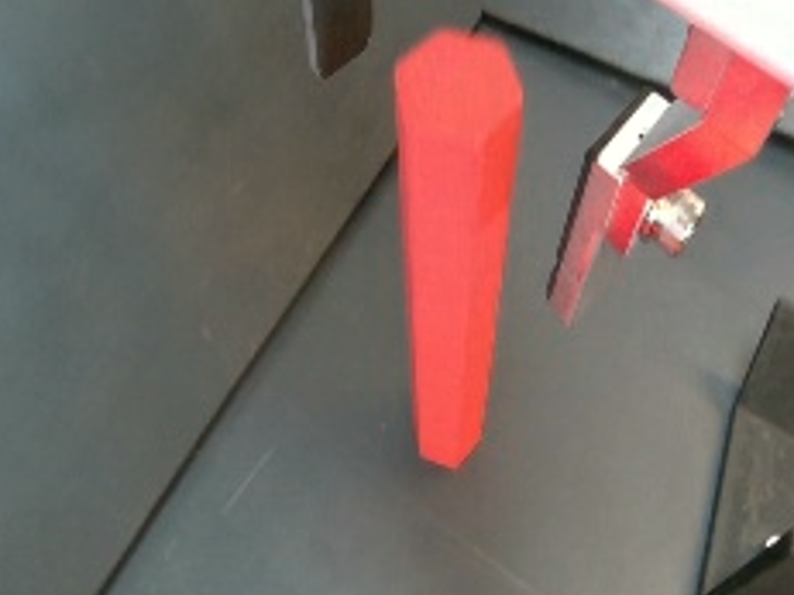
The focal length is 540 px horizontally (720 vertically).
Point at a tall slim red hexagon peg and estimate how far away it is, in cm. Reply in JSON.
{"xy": [462, 98], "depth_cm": 12.9}
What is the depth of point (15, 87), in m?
0.209
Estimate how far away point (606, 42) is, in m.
0.351
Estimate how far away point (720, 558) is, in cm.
21.3
